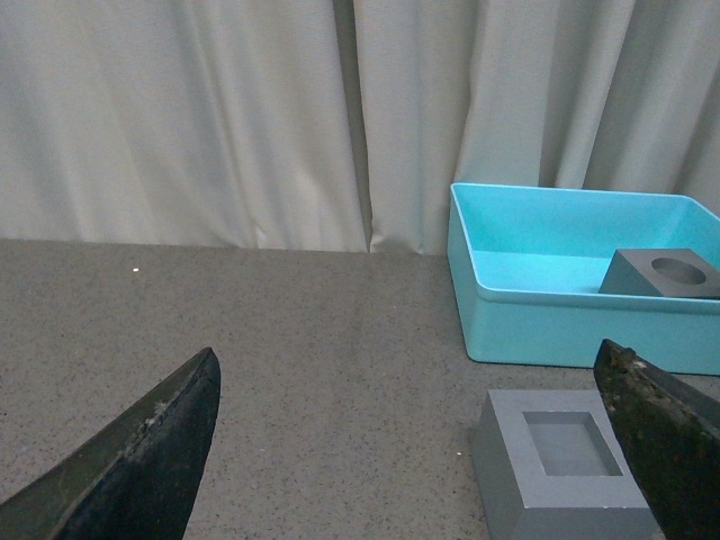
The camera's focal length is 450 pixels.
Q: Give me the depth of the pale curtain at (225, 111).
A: The camera is 54 centimetres from the pale curtain at (225, 111).
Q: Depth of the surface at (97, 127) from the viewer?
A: It's about 56 centimetres away.
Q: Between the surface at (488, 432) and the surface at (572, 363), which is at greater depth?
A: The surface at (572, 363) is further away.
